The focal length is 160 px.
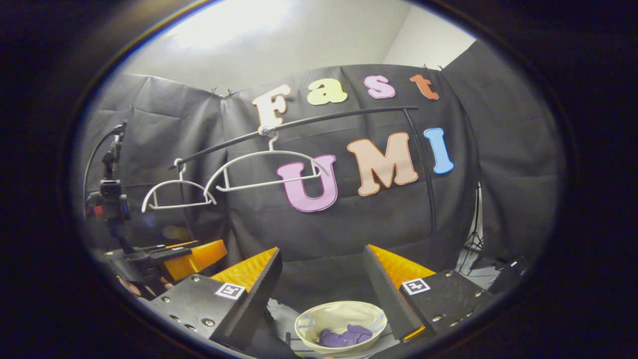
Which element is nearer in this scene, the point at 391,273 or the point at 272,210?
the point at 391,273

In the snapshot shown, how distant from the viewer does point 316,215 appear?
0.799m

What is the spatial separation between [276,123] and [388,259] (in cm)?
92.3

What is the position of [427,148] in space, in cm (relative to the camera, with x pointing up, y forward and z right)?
(22.1, 73.4, 60.9)

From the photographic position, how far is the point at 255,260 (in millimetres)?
114

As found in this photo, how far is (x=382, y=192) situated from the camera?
76.8cm

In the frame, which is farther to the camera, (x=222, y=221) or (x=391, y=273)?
(x=222, y=221)

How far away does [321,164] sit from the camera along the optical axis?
0.805 metres

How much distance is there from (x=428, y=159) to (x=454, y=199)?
12.93 inches

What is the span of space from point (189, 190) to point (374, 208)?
939 mm

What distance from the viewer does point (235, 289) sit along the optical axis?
0.201ft

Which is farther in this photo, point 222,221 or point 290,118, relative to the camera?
point 290,118

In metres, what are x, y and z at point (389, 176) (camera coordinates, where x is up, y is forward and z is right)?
(0.040, 0.757, 0.356)

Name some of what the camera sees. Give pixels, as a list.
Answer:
- clothes (345, 336)
- hamper (335, 312)
- stand (108, 199)

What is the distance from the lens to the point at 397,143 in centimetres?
75.1

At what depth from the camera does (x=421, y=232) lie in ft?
2.343

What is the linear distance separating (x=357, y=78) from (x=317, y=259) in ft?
4.228

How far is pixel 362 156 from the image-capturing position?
762mm
